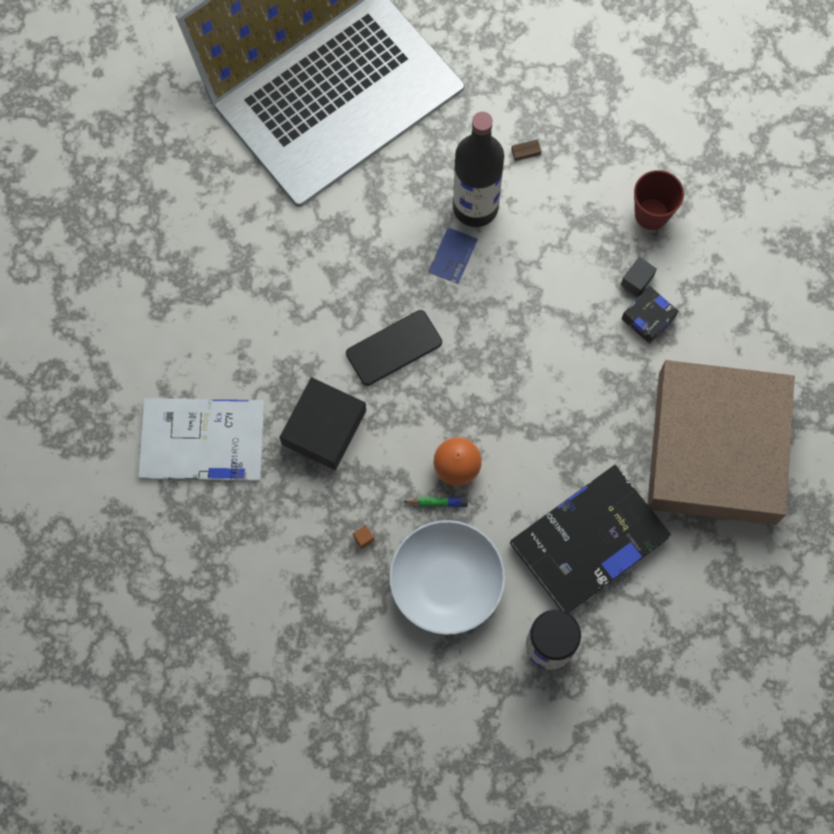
**How far is the can near (553, 639) from me, looking through this camera? Reply in plain English.**
Measured from the camera, the can near (553, 639) is 2.25 m away.

**What distance separates the spot at (293, 183) from the camera? Reply in plain English.**
From where the picture was taken, the spot at (293, 183) is about 2.56 m away.

**What's the depth of the box near (323, 423) in this frame? Reply in plain English.**
The distance between the camera and the box near (323, 423) comes out to 2.41 m.

**Distance of the spot at (305, 86) from camera < 2 m? (yes/no)**
No

**Let me know the depth of the bowl near (447, 577). Reply in plain English.**
The bowl near (447, 577) appears at a camera distance of 2.38 m.

